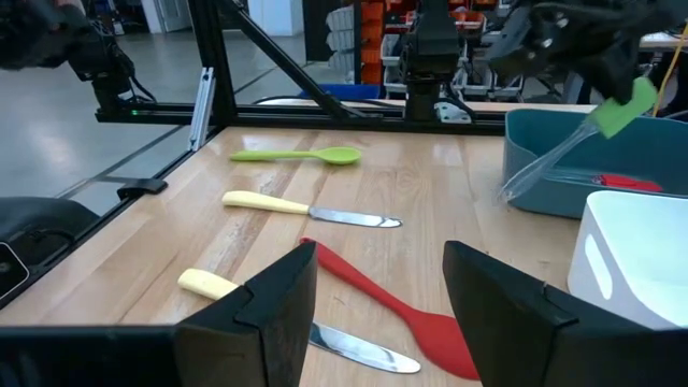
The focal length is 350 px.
Operator: Turn the image a quarter turn counterclockwise. Which of the red spoon @ (435, 329) or the green spoon @ (340, 155) would then be further left?
Robot: the green spoon
Operator: Counting pixel rows from the top of the image, which of the red spoon @ (435, 329) or the green spoon @ (340, 155) has the higher row index?
Robot: the red spoon
Operator: If the two were slid sideways, each keeping its distance from the camera, until they overlapped in the picture, which of the green spoon @ (340, 155) or the red spoon @ (435, 329) would be on top?
Robot: the red spoon
